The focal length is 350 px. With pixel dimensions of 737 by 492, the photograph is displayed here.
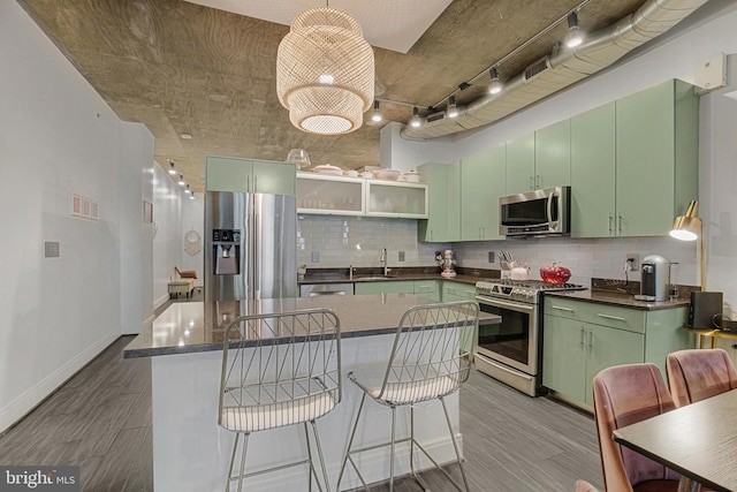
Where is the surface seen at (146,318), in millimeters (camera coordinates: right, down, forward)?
(-3204, 1049, 5047)

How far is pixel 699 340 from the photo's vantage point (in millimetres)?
2357

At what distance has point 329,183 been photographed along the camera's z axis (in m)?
4.12

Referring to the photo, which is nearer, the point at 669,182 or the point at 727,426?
the point at 727,426

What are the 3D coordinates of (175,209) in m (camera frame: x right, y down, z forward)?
(-5.23, -1.00, 9.47)

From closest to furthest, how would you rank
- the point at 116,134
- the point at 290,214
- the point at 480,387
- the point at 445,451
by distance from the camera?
the point at 445,451 < the point at 480,387 < the point at 290,214 < the point at 116,134

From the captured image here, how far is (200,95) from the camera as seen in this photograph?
12.5 ft

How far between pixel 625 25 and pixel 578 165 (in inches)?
39.2

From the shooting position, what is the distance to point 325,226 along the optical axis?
4.41 meters

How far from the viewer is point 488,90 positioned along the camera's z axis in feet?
11.3

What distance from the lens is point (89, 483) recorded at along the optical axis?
1.84m

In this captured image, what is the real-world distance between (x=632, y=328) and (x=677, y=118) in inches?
57.1

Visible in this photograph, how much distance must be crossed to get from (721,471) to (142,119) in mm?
5818

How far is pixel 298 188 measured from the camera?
398 cm

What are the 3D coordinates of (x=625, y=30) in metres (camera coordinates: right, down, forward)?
(1.77, -1.48, 2.41)

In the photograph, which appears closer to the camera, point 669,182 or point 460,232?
point 669,182

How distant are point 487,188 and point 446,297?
53.4 inches

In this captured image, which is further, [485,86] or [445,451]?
[485,86]

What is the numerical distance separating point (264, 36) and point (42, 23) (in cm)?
165

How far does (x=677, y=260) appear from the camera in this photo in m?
2.56

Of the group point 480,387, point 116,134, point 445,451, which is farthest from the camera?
point 116,134

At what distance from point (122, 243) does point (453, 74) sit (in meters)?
4.65

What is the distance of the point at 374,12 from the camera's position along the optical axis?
2344 mm
